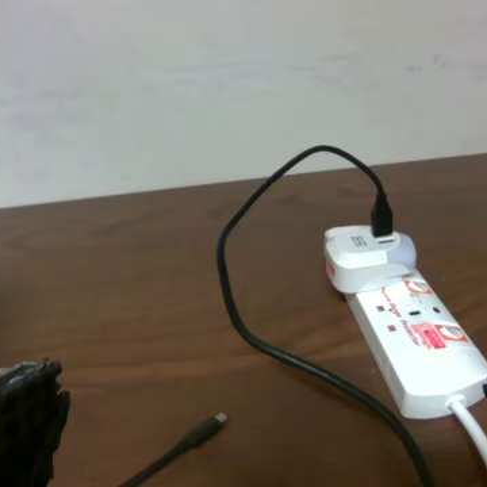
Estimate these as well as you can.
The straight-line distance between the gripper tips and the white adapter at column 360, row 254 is 25.9 centimeters.
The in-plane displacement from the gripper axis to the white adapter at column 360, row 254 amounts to 7.1 centimeters to the right and 8.1 centimeters down.
